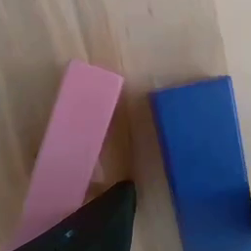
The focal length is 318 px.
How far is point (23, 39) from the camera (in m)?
0.093
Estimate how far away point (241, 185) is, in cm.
9.9
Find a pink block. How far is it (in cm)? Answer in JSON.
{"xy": [74, 149], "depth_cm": 8.8}
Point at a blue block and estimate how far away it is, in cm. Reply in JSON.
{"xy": [203, 158], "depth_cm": 9.6}
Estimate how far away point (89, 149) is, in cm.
8.8
